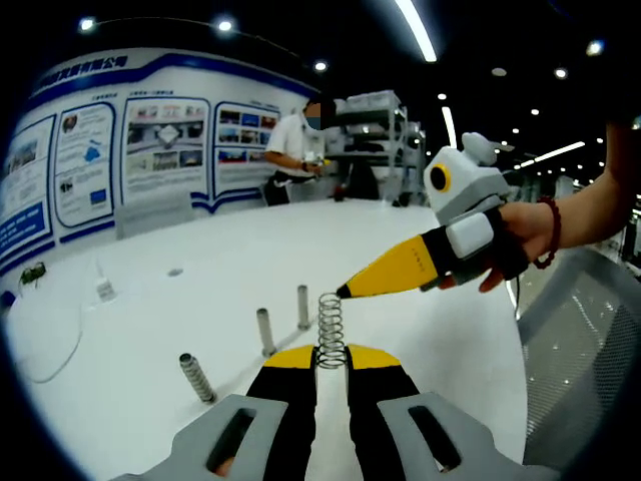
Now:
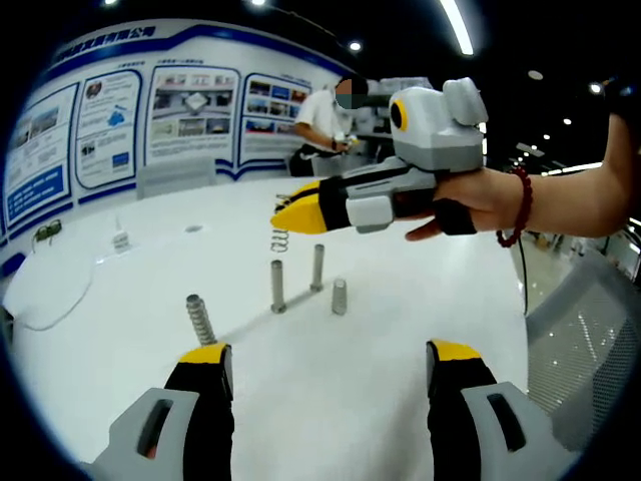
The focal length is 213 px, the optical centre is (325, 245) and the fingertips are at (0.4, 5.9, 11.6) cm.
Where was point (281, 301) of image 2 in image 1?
[272, 345]
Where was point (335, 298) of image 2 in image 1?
[323, 333]
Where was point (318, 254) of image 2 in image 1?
[302, 294]
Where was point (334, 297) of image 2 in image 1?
[321, 332]
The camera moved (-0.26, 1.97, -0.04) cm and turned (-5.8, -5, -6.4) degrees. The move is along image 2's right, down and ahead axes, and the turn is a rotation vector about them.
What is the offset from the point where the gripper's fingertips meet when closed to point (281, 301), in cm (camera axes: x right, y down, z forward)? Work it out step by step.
In image 1: (272, 345)
Lens distortion: too large to triangulate
Depth ≈ 21.4 cm
Right of the camera ≈ -4.5 cm
Down from the camera ≈ 5.8 cm
From the fingertips = (right, down, depth) − fingertips = (-4.5, 5.8, 21.4) − (0.4, 5.9, 11.6) = (-4.9, -0.1, 9.8) cm
Between the fingers? no
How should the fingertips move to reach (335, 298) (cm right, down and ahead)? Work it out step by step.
In image 1: (323, 333)
Lens distortion: too large to triangulate
Depth ≈ 23.7 cm
Right of the camera = (x − centre x) × depth ÷ focal length = (335 − 325) × 23.7 ÷ 213 = 1.1 cm
Down from the camera = (y − centre y) × depth ÷ focal length = (298 − 245) × 23.7 ÷ 213 = 5.9 cm
From the fingertips = (right, down, depth) − fingertips = (1.1, 5.9, 23.7) − (0.4, 5.9, 11.6) = (0.7, 0.0, 12.1) cm
Between the fingers? no
